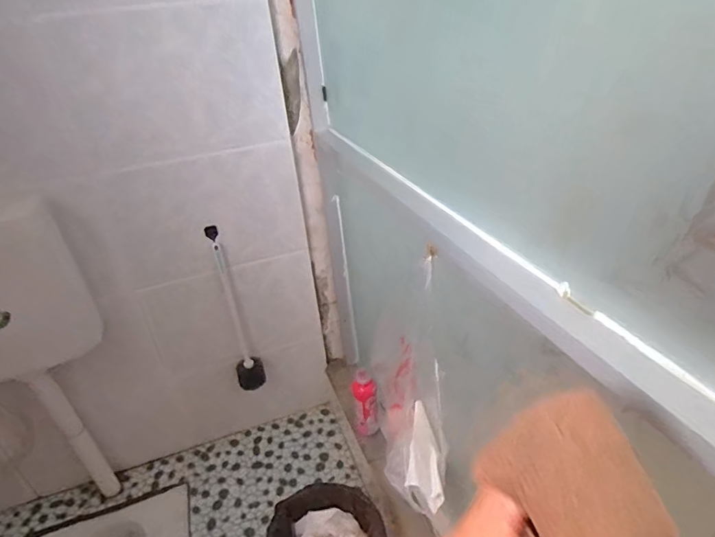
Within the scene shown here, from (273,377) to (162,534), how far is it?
1.737 feet

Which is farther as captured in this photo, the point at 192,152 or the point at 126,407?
the point at 126,407

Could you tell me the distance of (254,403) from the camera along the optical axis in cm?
149.9

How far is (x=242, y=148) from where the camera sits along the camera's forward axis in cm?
113.2

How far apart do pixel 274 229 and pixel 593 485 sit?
1057 mm

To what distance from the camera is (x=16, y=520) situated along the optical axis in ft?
4.340

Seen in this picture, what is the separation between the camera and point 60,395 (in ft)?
3.791

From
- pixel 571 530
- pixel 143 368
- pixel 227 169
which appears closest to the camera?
pixel 571 530

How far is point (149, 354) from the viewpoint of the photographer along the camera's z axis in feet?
4.213

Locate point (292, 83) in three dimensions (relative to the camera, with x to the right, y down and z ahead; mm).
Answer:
(-149, -426, 1066)

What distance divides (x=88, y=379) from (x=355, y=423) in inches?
28.08

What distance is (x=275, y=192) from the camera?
3.898ft

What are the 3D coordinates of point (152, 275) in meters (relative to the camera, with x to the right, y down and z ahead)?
(-0.514, 0.016, 1.161)

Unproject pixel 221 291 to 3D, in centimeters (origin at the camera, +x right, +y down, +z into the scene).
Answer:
(-37.2, 6.3, 126.1)

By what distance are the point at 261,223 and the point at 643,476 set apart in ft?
3.454

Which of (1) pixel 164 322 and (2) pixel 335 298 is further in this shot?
(2) pixel 335 298

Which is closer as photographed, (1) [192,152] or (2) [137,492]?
(1) [192,152]

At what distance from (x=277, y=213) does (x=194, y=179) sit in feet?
0.716

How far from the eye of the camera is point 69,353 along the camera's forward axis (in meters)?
1.109

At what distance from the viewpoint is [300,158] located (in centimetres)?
115.8

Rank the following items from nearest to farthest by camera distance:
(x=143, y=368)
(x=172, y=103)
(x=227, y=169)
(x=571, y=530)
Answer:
1. (x=571, y=530)
2. (x=172, y=103)
3. (x=227, y=169)
4. (x=143, y=368)

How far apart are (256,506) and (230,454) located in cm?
21.2

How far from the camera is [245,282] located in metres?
1.266
